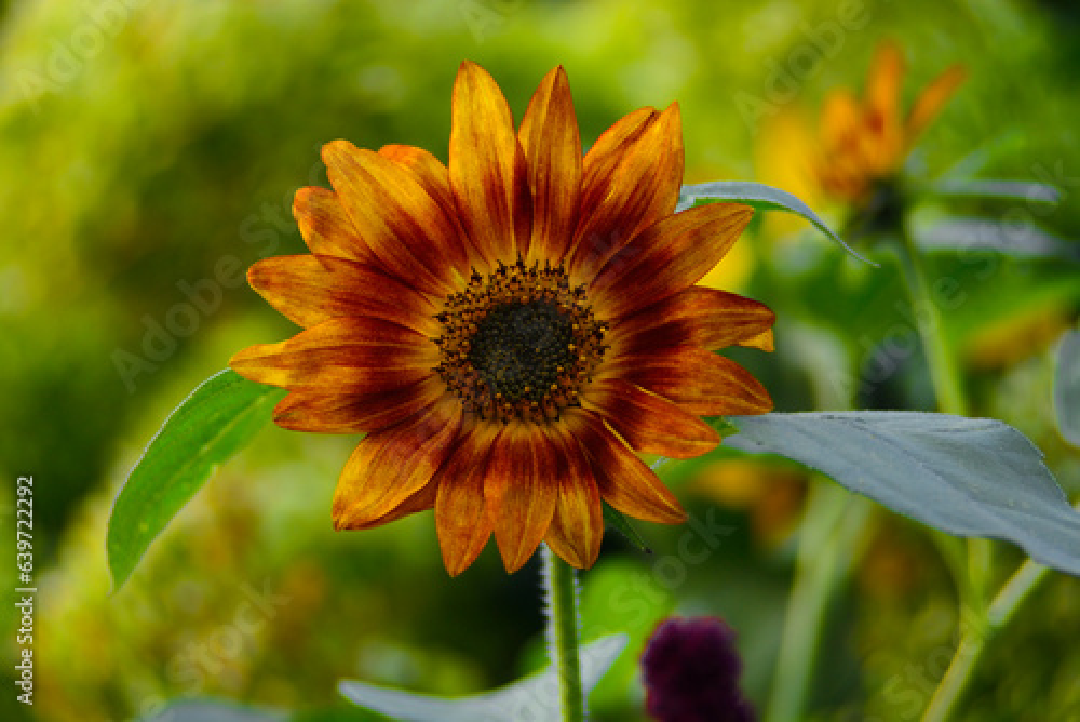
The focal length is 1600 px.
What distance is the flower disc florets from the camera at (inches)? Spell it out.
Fifteen inches.
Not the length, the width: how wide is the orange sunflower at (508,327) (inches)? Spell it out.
Five inches.
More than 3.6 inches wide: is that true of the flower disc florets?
No.
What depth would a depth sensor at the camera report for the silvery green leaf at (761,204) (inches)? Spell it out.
Fifteen inches.
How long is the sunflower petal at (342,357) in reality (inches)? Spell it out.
Two inches.
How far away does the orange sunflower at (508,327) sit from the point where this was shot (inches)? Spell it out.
Fifteen inches.
